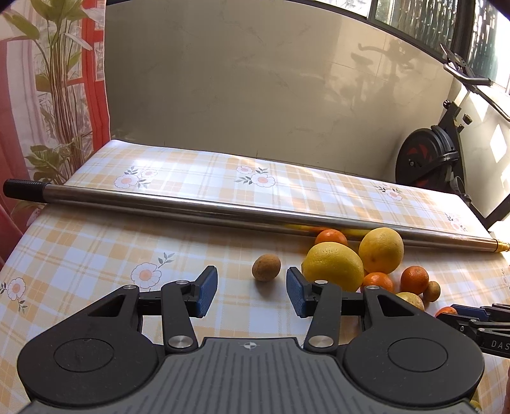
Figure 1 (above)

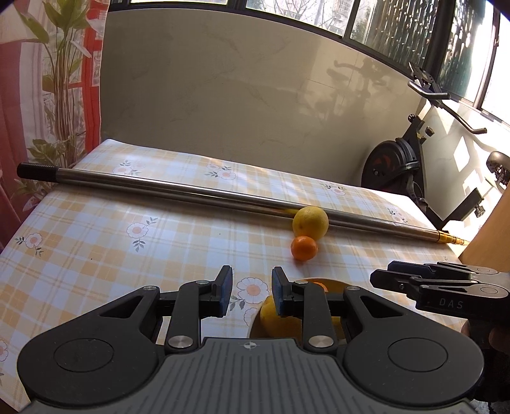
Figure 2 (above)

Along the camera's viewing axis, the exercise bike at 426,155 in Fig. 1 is 39.9 in out.
